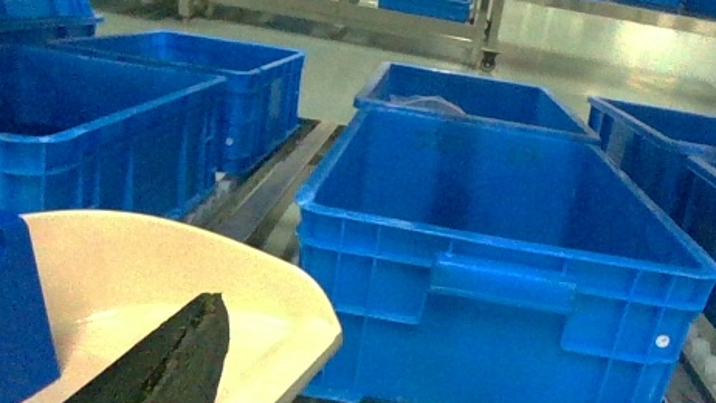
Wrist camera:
If this photo were mirrored left to right, would the cream dustpan-shaped tray at (120, 270) end up on the left half?
A) yes B) no
B

Which border of the frame, left or right, lies nearest the crate at (506, 281)?
A) left B) right
B

